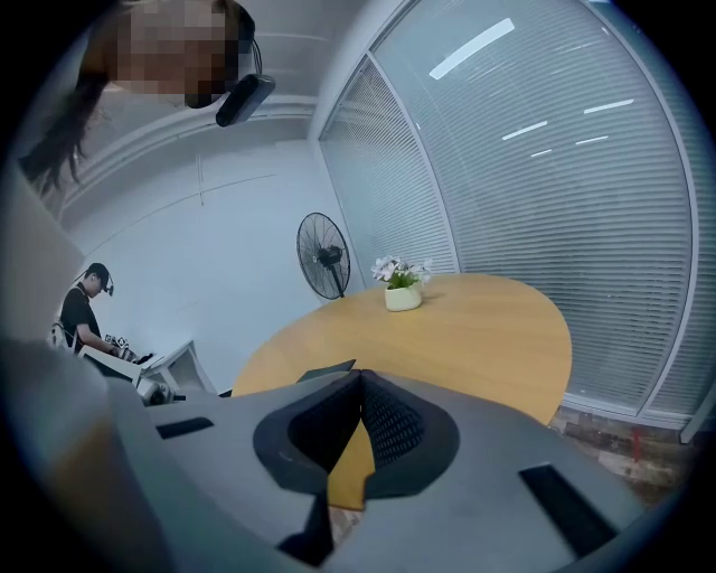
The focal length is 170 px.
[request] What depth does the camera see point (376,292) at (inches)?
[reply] ~35.8 in
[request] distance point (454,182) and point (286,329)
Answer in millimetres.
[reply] ~1078 mm
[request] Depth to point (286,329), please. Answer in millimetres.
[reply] ~728 mm
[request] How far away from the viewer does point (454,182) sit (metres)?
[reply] ~0.708 m
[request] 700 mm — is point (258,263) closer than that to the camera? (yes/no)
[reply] No
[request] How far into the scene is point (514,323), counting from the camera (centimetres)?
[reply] ~28.5 cm
